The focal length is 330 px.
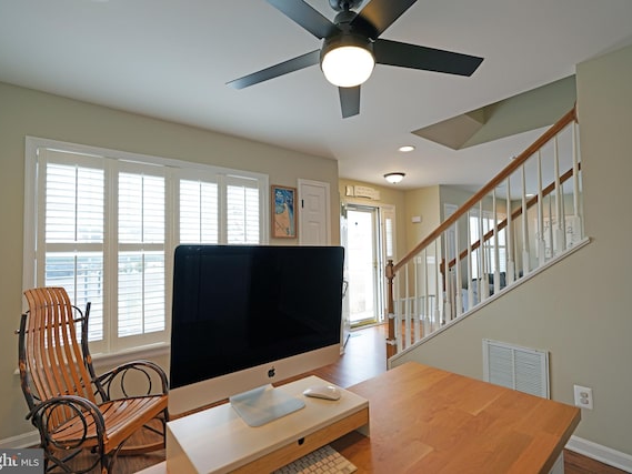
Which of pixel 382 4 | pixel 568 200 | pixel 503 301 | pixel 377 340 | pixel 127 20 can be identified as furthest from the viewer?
pixel 568 200

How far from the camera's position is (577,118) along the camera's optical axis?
2060mm

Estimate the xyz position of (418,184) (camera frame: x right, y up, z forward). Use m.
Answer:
(1.79, 0.91, 5.63)

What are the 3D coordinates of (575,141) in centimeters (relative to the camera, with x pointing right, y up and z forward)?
(170, 62, 209)

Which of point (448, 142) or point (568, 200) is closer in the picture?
point (448, 142)

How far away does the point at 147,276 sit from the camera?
275cm

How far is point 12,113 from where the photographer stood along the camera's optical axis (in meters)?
2.28

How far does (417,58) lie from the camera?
4.77 ft

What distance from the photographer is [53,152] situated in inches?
94.9

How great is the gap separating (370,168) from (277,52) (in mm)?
2753

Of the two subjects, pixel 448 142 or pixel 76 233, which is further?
pixel 448 142

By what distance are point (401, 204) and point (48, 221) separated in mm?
5165

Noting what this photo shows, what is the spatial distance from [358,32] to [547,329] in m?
2.14

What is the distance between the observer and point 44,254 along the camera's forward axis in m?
2.35

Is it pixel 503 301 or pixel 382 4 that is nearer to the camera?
pixel 382 4

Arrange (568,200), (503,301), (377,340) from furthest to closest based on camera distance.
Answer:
(568,200), (377,340), (503,301)

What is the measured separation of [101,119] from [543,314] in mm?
3558

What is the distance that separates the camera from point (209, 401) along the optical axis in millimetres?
899

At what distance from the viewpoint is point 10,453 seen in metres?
2.01

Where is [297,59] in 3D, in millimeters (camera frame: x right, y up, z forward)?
(-85, 819, 1503)

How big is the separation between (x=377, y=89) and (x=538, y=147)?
119cm

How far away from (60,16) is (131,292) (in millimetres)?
1873

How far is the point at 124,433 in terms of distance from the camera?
5.74 feet
